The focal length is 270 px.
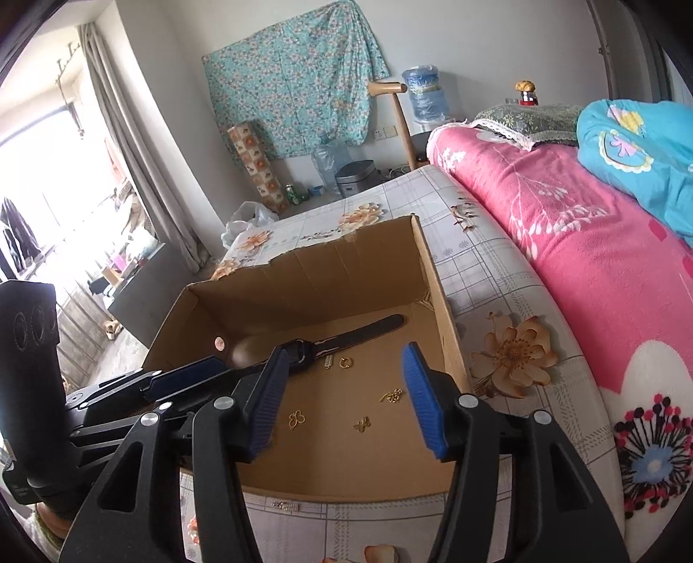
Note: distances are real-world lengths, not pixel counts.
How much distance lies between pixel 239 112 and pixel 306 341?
2.105 m

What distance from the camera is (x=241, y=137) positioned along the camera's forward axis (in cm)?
161.7

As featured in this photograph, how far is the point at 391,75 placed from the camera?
4.724ft

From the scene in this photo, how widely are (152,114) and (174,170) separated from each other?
1.505ft

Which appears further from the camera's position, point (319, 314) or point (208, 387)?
point (319, 314)

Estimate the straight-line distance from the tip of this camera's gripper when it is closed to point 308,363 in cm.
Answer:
17.4

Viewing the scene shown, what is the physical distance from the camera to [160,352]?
9.71 inches

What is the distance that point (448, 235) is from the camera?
1.209 ft

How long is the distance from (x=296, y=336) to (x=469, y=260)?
0.804 feet

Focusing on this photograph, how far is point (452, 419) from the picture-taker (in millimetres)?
70

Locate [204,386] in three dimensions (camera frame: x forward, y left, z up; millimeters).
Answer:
(121, 74, -54)

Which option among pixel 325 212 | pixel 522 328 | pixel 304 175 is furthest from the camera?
pixel 304 175

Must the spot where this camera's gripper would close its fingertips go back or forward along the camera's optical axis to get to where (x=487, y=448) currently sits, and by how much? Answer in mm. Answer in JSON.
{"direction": "back", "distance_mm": 76}

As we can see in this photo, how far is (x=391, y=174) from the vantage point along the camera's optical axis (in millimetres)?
1851

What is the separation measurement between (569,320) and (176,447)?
32.1 centimetres

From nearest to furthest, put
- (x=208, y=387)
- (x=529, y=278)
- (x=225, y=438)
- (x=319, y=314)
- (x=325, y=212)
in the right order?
(x=225, y=438) < (x=208, y=387) < (x=529, y=278) < (x=319, y=314) < (x=325, y=212)

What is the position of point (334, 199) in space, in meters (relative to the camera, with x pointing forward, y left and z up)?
(1.846, 0.066, 0.624)

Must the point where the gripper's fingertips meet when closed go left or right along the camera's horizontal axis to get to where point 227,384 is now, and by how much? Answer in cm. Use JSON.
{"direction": "left", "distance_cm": 6.5}

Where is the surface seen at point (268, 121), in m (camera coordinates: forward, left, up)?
(1.710, 0.575, 1.273)

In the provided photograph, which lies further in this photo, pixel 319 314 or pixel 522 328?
pixel 319 314

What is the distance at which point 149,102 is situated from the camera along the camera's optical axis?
3.425 feet

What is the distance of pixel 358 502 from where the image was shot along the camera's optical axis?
0.169m

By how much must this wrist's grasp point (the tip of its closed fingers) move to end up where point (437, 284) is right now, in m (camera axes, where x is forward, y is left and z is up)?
(0.039, -0.061, 0.037)

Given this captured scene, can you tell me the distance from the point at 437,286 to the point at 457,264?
0.575ft

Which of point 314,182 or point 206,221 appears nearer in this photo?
point 206,221

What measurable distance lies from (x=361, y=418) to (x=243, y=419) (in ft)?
0.609

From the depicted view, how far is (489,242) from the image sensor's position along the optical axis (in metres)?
0.314
